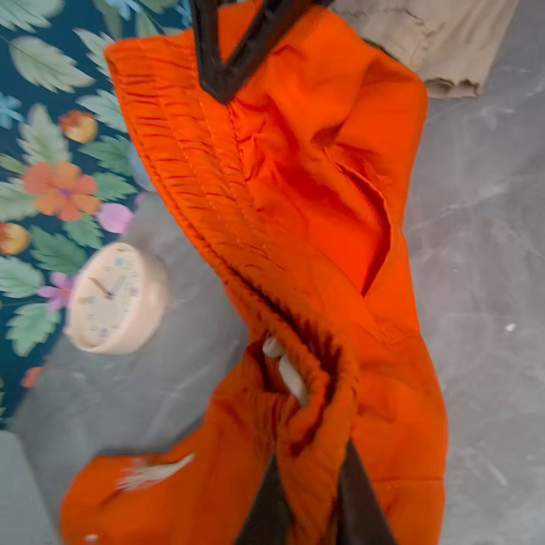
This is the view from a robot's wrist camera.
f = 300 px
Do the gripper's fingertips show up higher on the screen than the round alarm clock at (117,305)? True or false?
False.
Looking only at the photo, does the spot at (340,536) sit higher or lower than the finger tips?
The spot at (340,536) is lower in the photo.
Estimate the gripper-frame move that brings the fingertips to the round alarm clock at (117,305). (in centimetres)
The gripper should go 23.3 cm left, 10.3 cm down and 24.9 cm forward.
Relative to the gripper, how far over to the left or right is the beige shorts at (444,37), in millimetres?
Best guess: 119 mm right.
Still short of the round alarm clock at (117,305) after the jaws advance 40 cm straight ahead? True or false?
False
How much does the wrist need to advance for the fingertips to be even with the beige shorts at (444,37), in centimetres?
27.2 cm or so.
